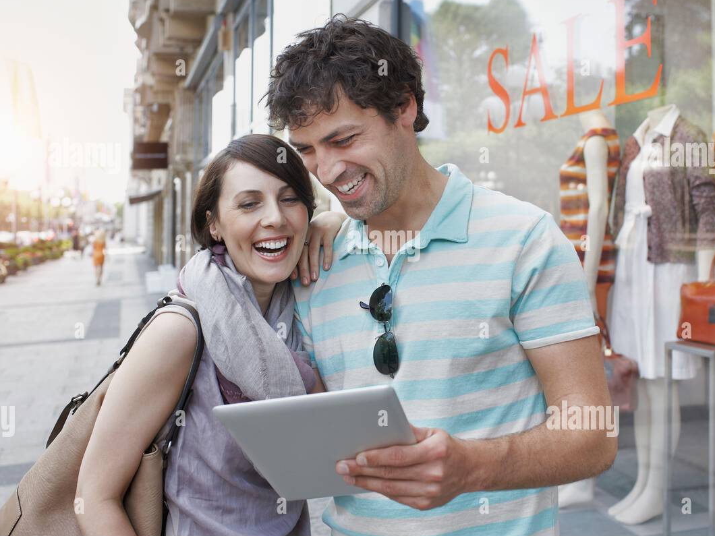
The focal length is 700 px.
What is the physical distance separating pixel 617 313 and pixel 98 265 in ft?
56.9

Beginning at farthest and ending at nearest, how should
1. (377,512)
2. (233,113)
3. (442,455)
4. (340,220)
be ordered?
(233,113) > (340,220) > (377,512) > (442,455)

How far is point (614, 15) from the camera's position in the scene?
3.83 meters

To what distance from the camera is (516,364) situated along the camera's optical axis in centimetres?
164

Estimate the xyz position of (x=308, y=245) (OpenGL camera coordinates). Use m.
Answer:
(-0.14, 0.06, -1.95)

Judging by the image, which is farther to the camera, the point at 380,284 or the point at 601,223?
the point at 601,223

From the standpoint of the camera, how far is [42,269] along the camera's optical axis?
27.7 metres

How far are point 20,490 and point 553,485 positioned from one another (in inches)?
49.6

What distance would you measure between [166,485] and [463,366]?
777mm

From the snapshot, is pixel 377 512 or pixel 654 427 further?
pixel 654 427

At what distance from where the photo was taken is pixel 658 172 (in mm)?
3674

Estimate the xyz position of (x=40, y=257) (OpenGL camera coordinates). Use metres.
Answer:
(-13.20, 0.45, -29.62)

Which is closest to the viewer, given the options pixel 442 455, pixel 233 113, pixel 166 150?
pixel 442 455

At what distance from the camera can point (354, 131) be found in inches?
69.3

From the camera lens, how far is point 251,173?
1.85 meters

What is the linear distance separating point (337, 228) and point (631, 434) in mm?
3063

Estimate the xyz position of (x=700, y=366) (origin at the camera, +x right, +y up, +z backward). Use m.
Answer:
(1.82, -0.52, -3.64)

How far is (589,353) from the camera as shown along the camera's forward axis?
1.55m

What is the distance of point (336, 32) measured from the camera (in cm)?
181

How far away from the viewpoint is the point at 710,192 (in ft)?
11.2

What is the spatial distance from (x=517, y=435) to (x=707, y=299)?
2.10 metres

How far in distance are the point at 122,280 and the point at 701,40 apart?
66.2ft

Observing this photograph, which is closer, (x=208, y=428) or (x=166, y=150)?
(x=208, y=428)
